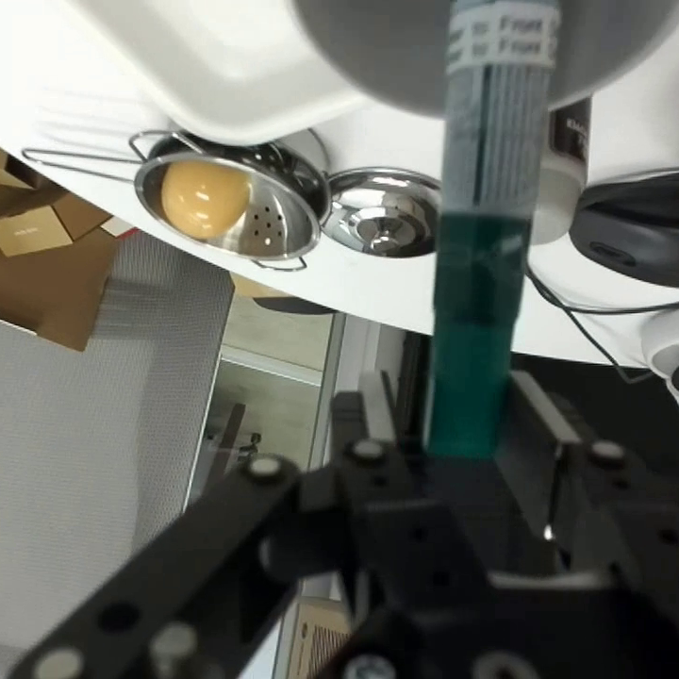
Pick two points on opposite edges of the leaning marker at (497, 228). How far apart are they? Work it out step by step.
True size: about 1.8 cm
Endpoints: (439, 223), (530, 232)
Apparent size = sqrt((530 - 439)^2 + (232 - 223)^2) = 91 px
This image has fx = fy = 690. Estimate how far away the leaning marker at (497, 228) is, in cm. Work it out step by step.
Depth = focal length * true size / apparent size = 690 * 1.8 / 91 = 13.6 cm
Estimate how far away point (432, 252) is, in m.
0.435
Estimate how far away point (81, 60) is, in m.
0.355
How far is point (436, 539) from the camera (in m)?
0.096
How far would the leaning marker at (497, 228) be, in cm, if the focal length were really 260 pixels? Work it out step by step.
Depth = focal length * true size / apparent size = 260 * 1.8 / 91 = 5.1 cm
